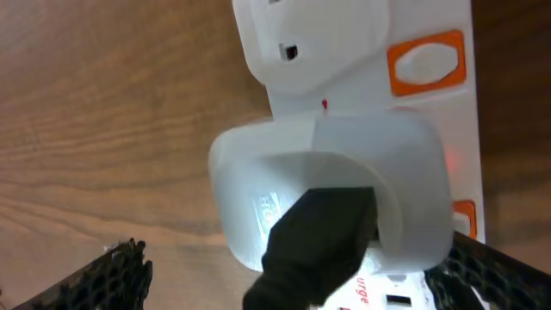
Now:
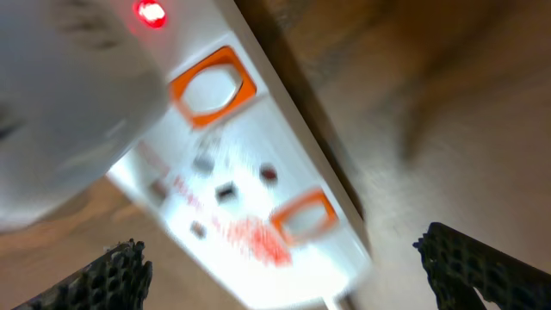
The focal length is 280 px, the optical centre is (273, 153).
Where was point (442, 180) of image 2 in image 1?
out of view
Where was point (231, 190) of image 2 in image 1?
[406, 301]
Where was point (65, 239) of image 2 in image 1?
[175, 249]
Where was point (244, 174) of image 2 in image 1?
[427, 294]
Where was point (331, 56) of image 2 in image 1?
[530, 225]
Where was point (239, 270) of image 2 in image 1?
out of view
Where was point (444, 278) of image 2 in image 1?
on the gripper
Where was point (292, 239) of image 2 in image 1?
out of view
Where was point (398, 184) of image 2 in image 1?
out of view
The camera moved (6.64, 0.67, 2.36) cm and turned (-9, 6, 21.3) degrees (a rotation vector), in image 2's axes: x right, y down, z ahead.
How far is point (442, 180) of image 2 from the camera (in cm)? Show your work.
Same point in image 1: out of view, so can't triangulate
Estimated depth ≈ 10.8 cm
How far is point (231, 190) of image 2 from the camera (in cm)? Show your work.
Same point in image 1: (406, 301)
Lens distortion: small
Corrected for the turn = (406, 301) rotated by (9, -6, -21.3) degrees = (398, 198)
Shift in x = 398 − 231 = 167 px
Pixels from centre = 398 − 273 = 125 px
Depth = (focal length × move right − pixels from centre × move ahead) ÷ shift = (280 × 6.64 − 125 × 2.36) ÷ 167 = (1859.2 − 295) ÷ 167 = 1564.2 ÷ 167 = 9.4 cm
